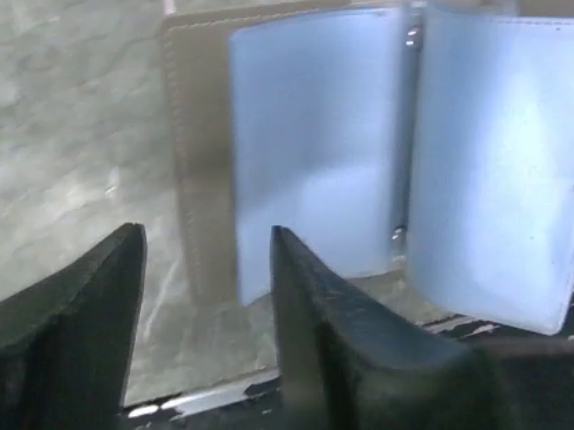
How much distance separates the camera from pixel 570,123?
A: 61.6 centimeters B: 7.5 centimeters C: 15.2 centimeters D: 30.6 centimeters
C

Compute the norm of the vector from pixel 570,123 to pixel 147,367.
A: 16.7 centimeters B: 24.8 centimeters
A

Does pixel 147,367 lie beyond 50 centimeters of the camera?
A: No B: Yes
A

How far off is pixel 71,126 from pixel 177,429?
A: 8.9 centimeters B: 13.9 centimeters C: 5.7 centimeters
B

